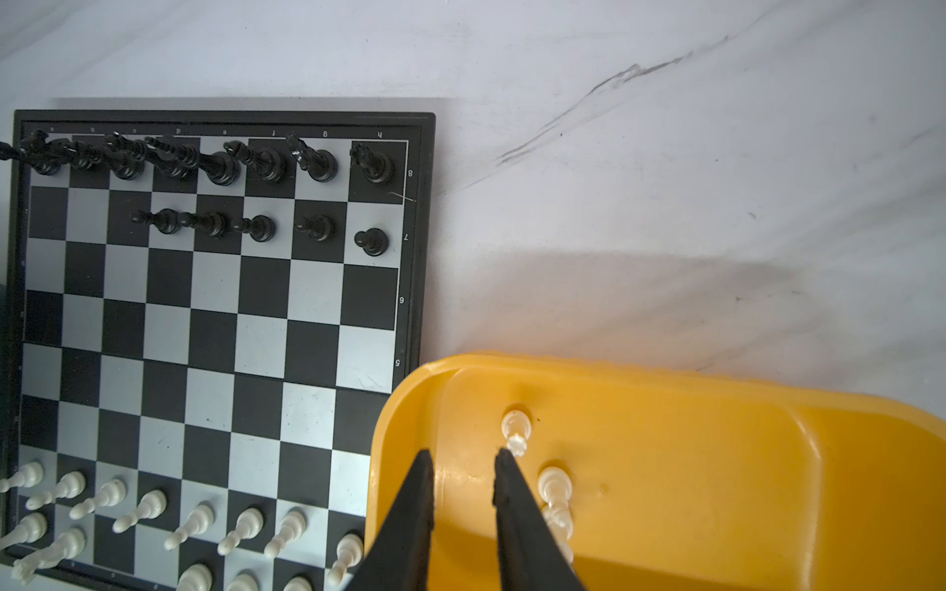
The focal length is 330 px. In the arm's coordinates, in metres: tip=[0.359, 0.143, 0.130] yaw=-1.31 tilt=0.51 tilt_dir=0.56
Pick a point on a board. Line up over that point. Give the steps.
Board: at (208, 364)
Spot straight below the gripper: (486, 369)
Error right in the picture ≈ -0.182 m
Error up in the picture ≈ 0.001 m
Picture right, in the arm's axes = (cos(yaw), sin(yaw)) = (cos(-1.31), sin(-1.31)) = (0.258, -0.966)
Picture up, in the arm's axes = (-sin(yaw), cos(yaw)) = (0.966, 0.258)
Move = error right × picture right + error up × picture up = -0.182 × (0.258, -0.966) + 0.001 × (0.966, 0.258) = (-0.046, 0.176) m
New position = tip + move = (0.359, 0.143) + (-0.046, 0.176) = (0.313, 0.319) m
Length of the move = √((-0.046)² + 0.176²) = 0.182 m
Already lined up (within 0.02 m)? 0.182 ≥ 0.02, so no
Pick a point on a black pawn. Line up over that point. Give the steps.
Black pawn: at (261, 228)
Spot straight below the gripper: (486, 369)
Error right in the picture ≈ -0.135 m
Error up in the picture ≈ 0.081 m
Picture right, in the arm's axes = (cos(yaw), sin(yaw)) = (cos(-1.31), sin(-1.31)) = (0.258, -0.966)
Picture up, in the arm's axes = (-sin(yaw), cos(yaw)) = (0.966, 0.258)
Move = error right × picture right + error up × picture up = -0.135 × (0.258, -0.966) + 0.081 × (0.966, 0.258) = (0.043, 0.151) m
New position = tip + move = (0.359, 0.143) + (0.043, 0.151) = (0.402, 0.294) m
Length of the move = √(0.043² + 0.151²) = 0.157 m
Already lined up (within 0.02 m)? 0.157 ≥ 0.02, so no
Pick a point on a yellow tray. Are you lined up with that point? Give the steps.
Yellow tray: at (744, 485)
Spot straight below the gripper: (486, 369)
Error right in the picture ≈ 0.144 m
Error up in the picture ≈ -0.056 m
Picture right, in the arm's axes = (cos(yaw), sin(yaw)) = (cos(-1.31), sin(-1.31)) = (0.258, -0.966)
Picture up, in the arm's axes = (-sin(yaw), cos(yaw)) = (0.966, 0.258)
Move = error right × picture right + error up × picture up = 0.144 × (0.258, -0.966) + (-0.056) × (0.966, 0.258) = (-0.017, -0.154) m
New position = tip + move = (0.359, 0.143) + (-0.017, -0.154) = (0.342, -0.011) m
Length of the move = √((-0.017)² + (-0.154)²) = 0.155 m
Lined up (within 0.02 m)? 0.155 ≥ 0.02, so no
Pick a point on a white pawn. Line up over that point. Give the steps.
White pawn: at (293, 524)
Spot straight below the gripper: (486, 369)
Error right in the picture ≈ -0.118 m
Error up in the picture ≈ -0.089 m
Picture right, in the arm's axes = (cos(yaw), sin(yaw)) = (cos(-1.31), sin(-1.31)) = (0.258, -0.966)
Picture up, in the arm's axes = (-sin(yaw), cos(yaw)) = (0.966, 0.258)
Move = error right × picture right + error up × picture up = -0.118 × (0.258, -0.966) + (-0.089) × (0.966, 0.258) = (-0.116, 0.091) m
New position = tip + move = (0.359, 0.143) + (-0.116, 0.091) = (0.243, 0.234) m
Length of the move = √((-0.116)² + 0.091²) = 0.147 m
Already lined up (within 0.02 m)? 0.147 ≥ 0.02, so no
